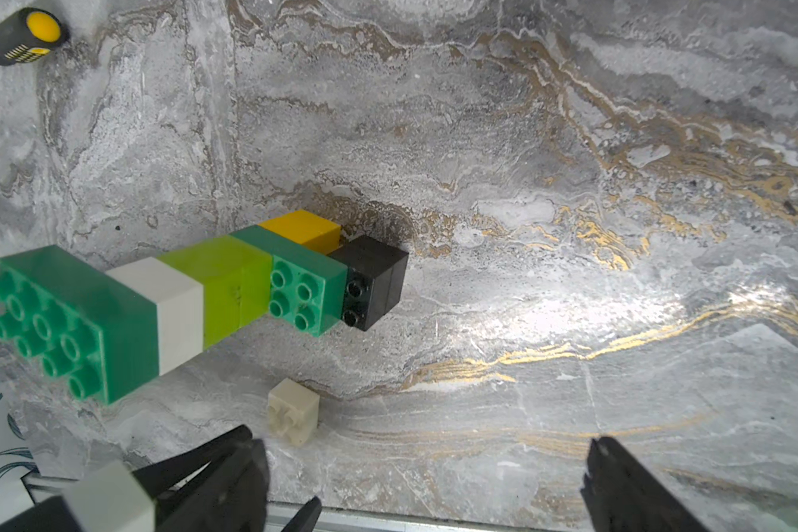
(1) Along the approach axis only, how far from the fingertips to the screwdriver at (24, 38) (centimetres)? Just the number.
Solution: 25.2
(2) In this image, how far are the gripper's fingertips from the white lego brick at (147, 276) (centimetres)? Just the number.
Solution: 14.4
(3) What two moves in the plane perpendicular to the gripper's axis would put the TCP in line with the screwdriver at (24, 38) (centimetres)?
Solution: left: 29.9 / up: 7.8
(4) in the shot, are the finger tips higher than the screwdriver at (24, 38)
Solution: no
